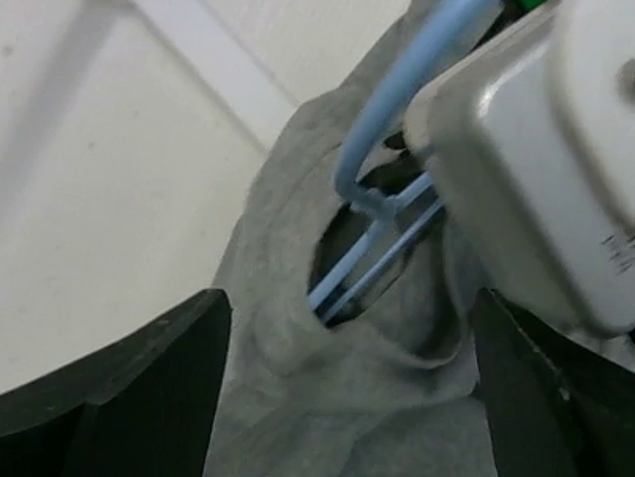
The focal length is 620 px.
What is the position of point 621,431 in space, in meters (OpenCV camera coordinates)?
(0.031, 0.019, 0.059)

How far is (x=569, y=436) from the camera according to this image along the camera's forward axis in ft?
0.247

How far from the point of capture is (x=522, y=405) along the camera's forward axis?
0.326 ft

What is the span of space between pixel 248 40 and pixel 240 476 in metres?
0.238

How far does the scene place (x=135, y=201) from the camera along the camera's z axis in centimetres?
38.3

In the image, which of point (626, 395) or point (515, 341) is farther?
point (515, 341)

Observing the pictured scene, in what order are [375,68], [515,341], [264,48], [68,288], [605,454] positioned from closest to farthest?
[605,454], [515,341], [375,68], [264,48], [68,288]

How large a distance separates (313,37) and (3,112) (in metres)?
0.204

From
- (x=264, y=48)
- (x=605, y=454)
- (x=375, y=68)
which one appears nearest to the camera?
(x=605, y=454)

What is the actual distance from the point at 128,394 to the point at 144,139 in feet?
1.011

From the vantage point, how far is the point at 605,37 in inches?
2.92

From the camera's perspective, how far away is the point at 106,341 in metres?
0.391

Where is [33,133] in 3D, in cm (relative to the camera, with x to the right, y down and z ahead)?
(-17.6, -6.6, 39.7)

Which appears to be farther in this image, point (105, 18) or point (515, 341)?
point (105, 18)

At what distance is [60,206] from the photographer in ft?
1.295

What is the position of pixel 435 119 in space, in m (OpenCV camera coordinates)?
(0.017, -0.017, 0.087)

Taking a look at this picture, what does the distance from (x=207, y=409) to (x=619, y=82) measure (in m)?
0.103

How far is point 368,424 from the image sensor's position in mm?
312

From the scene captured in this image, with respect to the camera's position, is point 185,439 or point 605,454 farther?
point 185,439

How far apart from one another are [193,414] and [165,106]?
0.284m

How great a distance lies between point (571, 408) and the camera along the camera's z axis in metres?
0.076

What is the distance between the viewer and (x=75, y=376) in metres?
0.095

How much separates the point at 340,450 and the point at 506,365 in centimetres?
21.8
